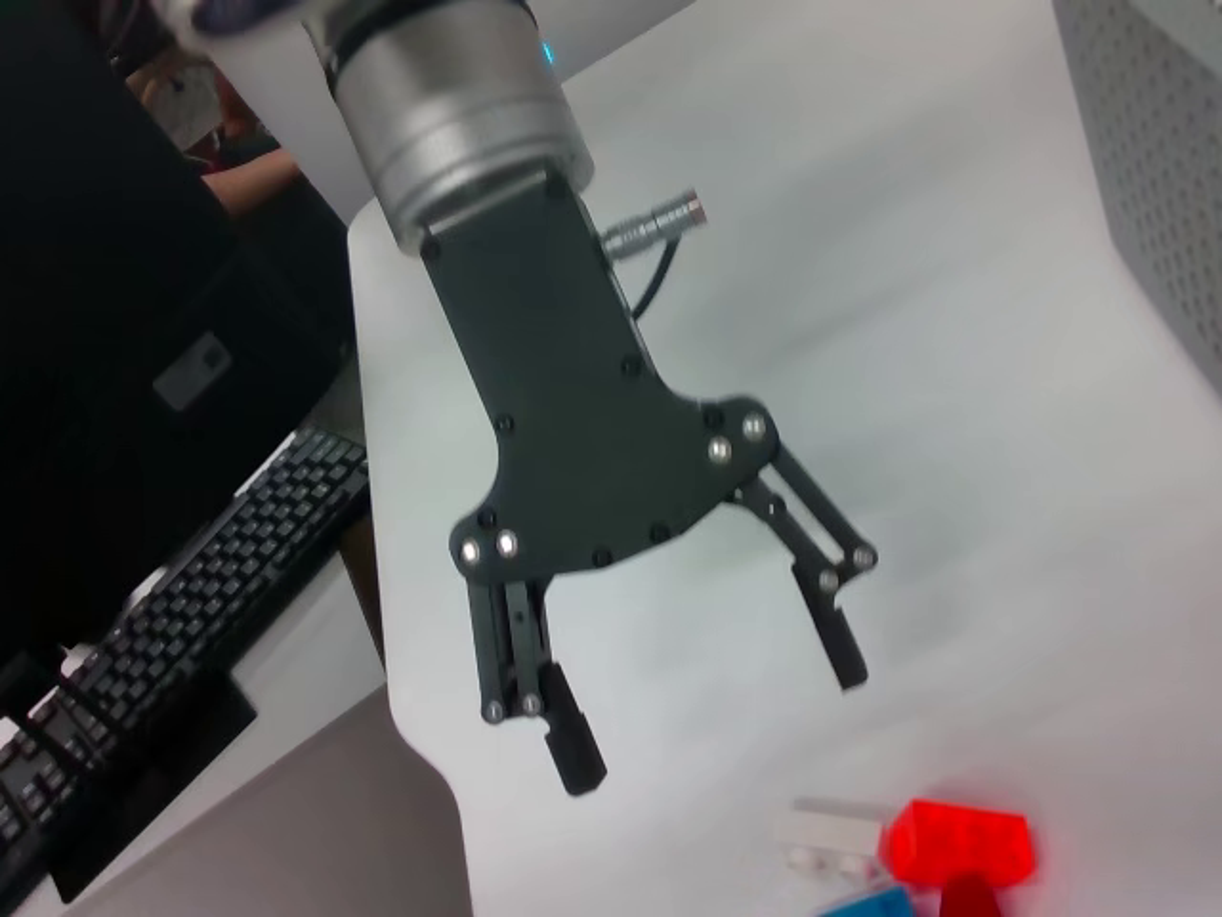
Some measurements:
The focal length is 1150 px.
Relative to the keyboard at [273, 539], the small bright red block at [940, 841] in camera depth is closer.
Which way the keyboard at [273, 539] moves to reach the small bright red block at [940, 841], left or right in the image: right.
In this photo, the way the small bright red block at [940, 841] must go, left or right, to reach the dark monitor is left.
